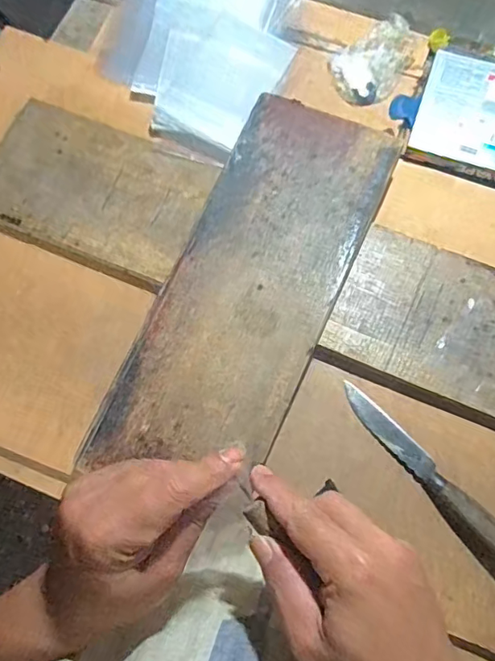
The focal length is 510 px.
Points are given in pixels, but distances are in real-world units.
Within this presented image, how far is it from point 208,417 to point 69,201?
321mm

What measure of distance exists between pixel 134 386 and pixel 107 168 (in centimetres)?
28.1

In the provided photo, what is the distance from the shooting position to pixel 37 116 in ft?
2.230

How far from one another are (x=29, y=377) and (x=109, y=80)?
1.361ft

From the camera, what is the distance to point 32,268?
0.642 metres

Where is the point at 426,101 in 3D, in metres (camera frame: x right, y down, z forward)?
(0.224, -0.282, 0.643)

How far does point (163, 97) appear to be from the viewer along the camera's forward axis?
2.229ft

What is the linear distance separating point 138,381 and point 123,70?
44.0cm

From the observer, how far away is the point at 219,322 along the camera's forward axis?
0.558m

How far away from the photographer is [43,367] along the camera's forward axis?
605 mm

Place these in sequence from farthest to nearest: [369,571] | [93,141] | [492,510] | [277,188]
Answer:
[93,141]
[277,188]
[492,510]
[369,571]

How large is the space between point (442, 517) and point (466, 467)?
0.062 metres

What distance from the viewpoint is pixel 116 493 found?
0.868ft

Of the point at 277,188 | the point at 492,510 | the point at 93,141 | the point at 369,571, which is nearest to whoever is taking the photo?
the point at 369,571

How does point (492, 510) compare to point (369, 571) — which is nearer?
point (369, 571)

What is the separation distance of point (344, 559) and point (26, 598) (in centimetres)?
19.6

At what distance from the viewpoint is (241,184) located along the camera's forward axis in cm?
59.9

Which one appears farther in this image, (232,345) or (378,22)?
(378,22)

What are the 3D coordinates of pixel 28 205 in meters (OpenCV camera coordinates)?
(-0.262, -0.147, 0.643)

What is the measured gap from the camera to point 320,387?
22.55 inches

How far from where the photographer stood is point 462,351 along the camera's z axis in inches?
21.61

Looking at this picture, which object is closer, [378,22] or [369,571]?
[369,571]

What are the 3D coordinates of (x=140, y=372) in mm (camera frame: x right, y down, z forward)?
(-114, 47, 549)
